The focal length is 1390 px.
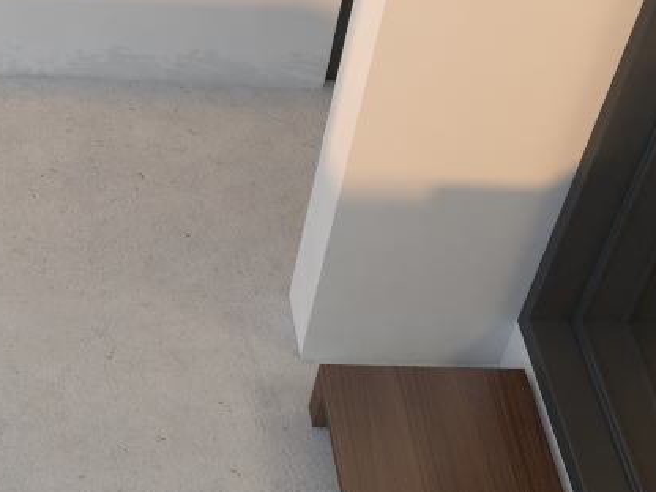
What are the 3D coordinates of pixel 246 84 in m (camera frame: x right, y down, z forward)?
(-0.18, -0.34, 3.07)

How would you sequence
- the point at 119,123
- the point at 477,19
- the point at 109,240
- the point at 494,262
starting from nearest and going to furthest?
the point at 477,19 < the point at 494,262 < the point at 109,240 < the point at 119,123

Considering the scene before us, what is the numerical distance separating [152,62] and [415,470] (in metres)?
1.21

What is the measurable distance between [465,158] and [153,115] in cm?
91

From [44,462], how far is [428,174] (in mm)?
745

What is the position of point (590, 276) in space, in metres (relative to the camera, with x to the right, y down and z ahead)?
(0.43, 0.06, 2.38)

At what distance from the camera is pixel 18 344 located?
2.36 meters

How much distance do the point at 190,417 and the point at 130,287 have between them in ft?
1.07

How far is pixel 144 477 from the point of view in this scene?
2.18m

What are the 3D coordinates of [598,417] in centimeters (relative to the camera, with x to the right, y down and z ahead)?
(43, 27, 227)

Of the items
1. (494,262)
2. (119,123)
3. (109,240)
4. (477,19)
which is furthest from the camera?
(119,123)

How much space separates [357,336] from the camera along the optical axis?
244cm

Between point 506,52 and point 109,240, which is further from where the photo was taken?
point 109,240

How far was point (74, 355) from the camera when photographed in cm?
236

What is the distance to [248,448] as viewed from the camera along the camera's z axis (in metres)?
2.27

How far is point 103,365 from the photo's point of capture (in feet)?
7.73

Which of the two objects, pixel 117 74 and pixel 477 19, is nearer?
pixel 477 19

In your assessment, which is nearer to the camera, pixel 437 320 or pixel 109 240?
pixel 437 320

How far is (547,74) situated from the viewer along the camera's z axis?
215 cm

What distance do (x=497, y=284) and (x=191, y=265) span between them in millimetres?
562

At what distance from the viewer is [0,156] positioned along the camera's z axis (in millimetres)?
2744

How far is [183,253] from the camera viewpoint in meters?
2.62

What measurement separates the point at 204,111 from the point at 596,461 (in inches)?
47.1
